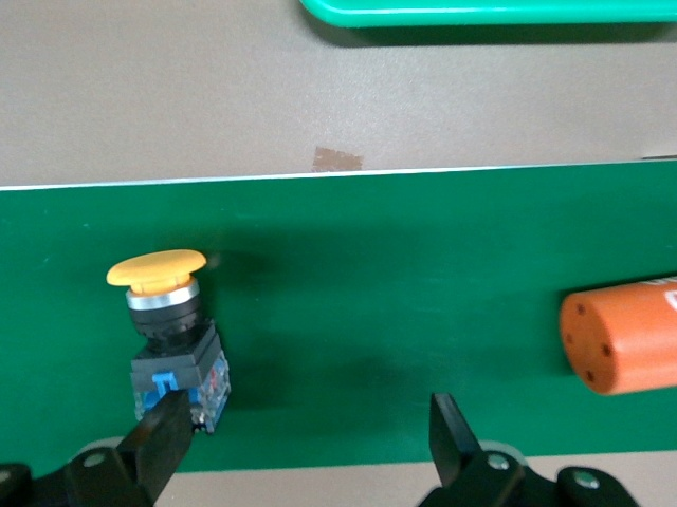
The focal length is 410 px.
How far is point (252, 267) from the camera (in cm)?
19.0
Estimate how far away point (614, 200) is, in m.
0.186
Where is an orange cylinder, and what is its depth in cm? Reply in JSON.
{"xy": [617, 330], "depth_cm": 16.4}
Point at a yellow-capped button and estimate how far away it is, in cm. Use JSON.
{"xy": [156, 274], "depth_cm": 16.2}
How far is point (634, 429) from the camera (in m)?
0.208
